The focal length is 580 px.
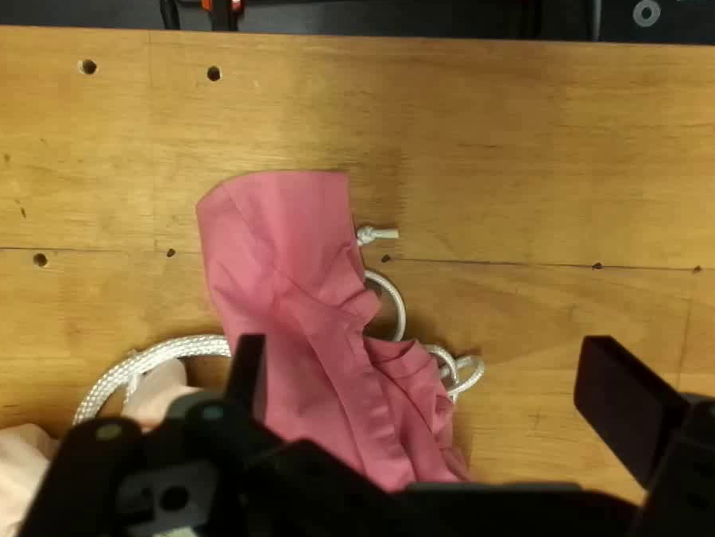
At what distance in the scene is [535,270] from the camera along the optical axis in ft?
1.351

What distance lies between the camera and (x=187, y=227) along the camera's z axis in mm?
389

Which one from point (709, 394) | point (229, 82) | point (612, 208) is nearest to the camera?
point (229, 82)

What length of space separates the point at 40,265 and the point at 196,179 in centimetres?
12.6

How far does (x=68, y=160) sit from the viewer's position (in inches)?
14.76

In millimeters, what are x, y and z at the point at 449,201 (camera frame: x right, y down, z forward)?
(61, -45, 397)

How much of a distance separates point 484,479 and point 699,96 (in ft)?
0.982

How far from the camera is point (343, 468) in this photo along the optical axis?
0.301ft

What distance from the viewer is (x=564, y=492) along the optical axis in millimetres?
99

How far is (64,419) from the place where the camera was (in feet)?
1.353

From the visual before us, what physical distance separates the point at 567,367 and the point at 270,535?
0.371 meters

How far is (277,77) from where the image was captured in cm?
37.3

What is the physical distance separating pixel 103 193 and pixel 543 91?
11.64 inches

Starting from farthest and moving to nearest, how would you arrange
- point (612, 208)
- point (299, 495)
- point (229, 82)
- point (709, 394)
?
point (709, 394)
point (612, 208)
point (229, 82)
point (299, 495)

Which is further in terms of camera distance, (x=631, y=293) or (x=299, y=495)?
(x=631, y=293)

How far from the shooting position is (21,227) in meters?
0.382

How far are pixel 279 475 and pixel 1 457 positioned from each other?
32.5cm

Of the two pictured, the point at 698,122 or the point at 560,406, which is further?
the point at 560,406

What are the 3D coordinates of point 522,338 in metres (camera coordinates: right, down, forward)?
(0.116, 0.050, 0.422)

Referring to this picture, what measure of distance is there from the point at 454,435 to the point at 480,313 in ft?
0.308

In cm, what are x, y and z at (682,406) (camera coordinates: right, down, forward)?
(6.9, 2.9, 13.0)

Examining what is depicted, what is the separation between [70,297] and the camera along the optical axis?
39.4 cm

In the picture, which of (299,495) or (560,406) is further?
(560,406)
